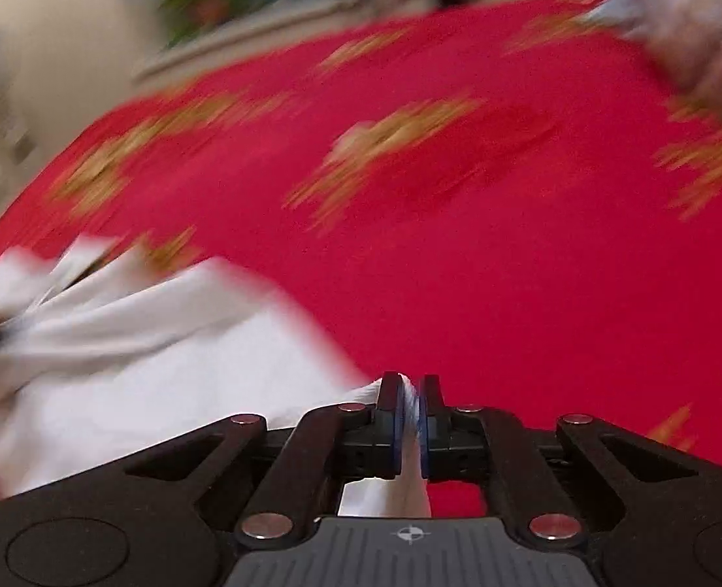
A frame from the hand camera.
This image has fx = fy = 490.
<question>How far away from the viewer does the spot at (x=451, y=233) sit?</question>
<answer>44.3 centimetres.</answer>
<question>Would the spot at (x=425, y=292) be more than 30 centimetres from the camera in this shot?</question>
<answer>Yes.</answer>
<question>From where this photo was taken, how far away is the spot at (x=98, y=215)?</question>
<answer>70.6 centimetres.</answer>
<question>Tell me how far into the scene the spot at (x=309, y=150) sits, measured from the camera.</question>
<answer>66.2 centimetres.</answer>
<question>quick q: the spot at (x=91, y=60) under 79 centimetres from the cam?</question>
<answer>No.</answer>
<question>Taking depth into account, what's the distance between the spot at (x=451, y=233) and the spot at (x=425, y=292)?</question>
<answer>8.2 centimetres.</answer>
